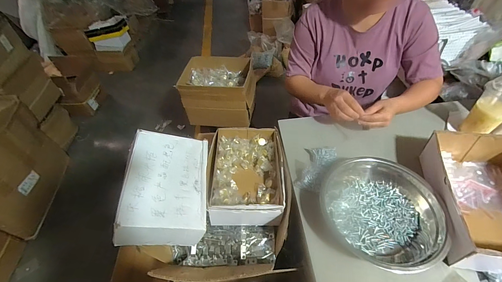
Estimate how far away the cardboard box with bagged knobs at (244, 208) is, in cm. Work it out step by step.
Opposite edges: (246, 128), (246, 225)
True size ≈ 29.4 cm
Apparent size = 225 - 128 = 97 px
Focal length ≈ 240 px
Distance from the camera = focal length * true size / apparent size = 240 * 29.4 / 97 = 72.7 cm
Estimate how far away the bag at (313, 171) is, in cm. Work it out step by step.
Opposite edges: (325, 146), (311, 191)
True size ≈ 12.5 cm
Apparent size = sqrt((325 - 311)^2 + (191 - 146)^2) = 47 px
Distance from the camera = focal length * true size / apparent size = 240 * 12.5 / 47 = 63.8 cm
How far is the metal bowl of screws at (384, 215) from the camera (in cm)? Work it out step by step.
Opposite edges: (322, 214), (445, 214)
True size ≈ 28.0 cm
Apparent size = 445 - 322 = 123 px
Distance from the camera = focal length * true size / apparent size = 240 * 28.0 / 123 = 54.6 cm
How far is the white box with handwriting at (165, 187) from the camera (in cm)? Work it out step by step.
Opposite edges: (159, 132), (159, 245)
True size ≈ 29.9 cm
Apparent size = 245 - 132 = 113 px
Distance from the camera = focal length * true size / apparent size = 240 * 29.9 / 113 = 63.5 cm
